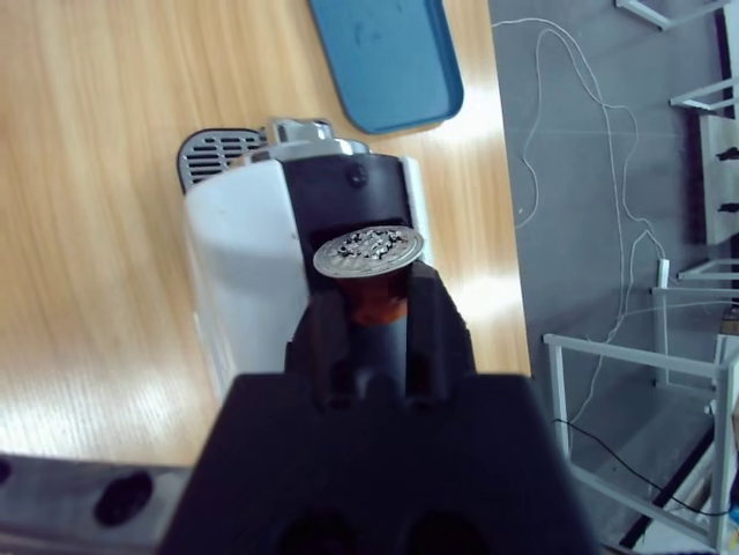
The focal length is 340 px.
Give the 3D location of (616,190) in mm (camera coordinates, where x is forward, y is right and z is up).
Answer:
(2097, 1457, 638)

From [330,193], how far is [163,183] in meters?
0.228

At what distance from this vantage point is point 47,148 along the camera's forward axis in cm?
23.6

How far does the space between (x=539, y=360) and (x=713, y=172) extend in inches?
98.53

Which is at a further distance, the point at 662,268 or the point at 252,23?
the point at 662,268

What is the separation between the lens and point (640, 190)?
226.3cm

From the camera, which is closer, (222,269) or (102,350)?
(222,269)

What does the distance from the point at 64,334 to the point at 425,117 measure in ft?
1.324

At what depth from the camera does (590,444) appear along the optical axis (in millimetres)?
2094

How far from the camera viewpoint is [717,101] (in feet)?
8.954

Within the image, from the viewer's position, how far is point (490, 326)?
1.579 feet

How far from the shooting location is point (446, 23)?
0.404 metres

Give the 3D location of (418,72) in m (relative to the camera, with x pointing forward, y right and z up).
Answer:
(0.397, 0.046, 0.257)

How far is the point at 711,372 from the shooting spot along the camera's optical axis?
3.897ft

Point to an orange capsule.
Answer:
(372, 272)

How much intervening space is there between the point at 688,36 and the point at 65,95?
4176 millimetres

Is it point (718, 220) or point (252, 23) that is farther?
point (718, 220)

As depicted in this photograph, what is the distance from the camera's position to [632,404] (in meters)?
2.358
